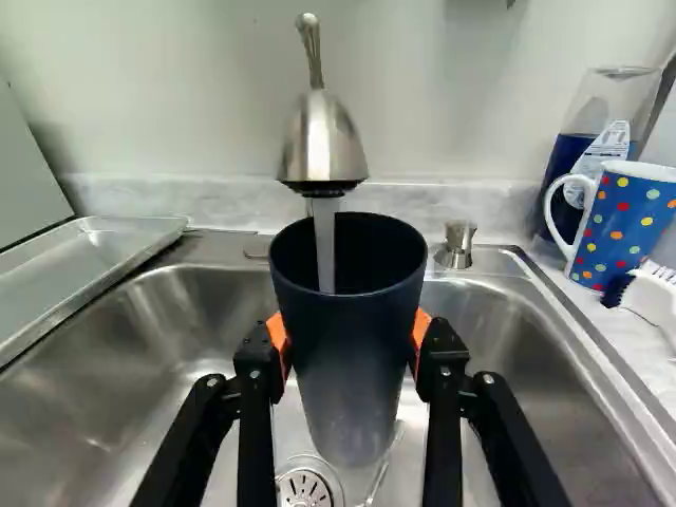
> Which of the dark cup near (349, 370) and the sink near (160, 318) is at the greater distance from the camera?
sink
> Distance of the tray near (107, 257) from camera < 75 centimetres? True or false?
true
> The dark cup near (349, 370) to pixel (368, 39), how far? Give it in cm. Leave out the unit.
41.1
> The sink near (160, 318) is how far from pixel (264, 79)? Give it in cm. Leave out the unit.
38.1
